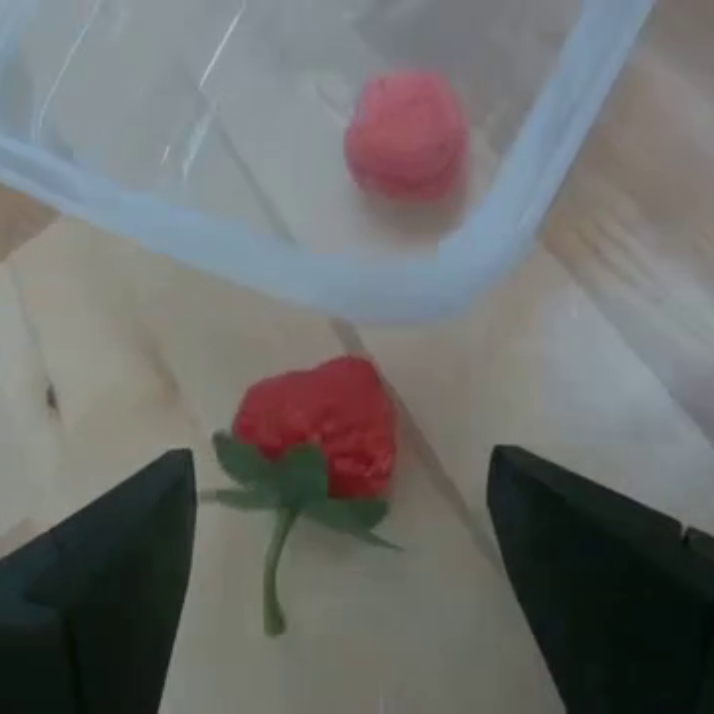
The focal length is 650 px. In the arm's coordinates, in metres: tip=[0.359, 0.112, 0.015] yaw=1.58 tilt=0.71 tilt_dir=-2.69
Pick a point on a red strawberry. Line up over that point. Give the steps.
Red strawberry: pixel (320, 421)
Where the gripper would land: (358, 475)
Gap right in the image: about -0.006 m
Gap up in the image: about 0.010 m
Image right, in the arm's axes = (cos(yaw), sin(yaw)) = (cos(1.58), sin(1.58)) = (-0.009, 1.000)
Image up, in the arm's axes = (-sin(yaw), cos(yaw)) = (-1.000, -0.009)
Move = gap right * image right + gap up * image up = -0.006 * (-0.009, 1.000) + 0.010 * (-1.000, -0.009) = (-0.010, -0.006) m
Goal = tip + move = (0.359, 0.112) + (-0.010, -0.006) = (0.349, 0.106) m
Length of the move = sqrt((-0.010)^2 + (-0.006)^2) = 0.012 m
Lined up to begin with (within 0.02 m)? 0.012 < 0.02, so yes
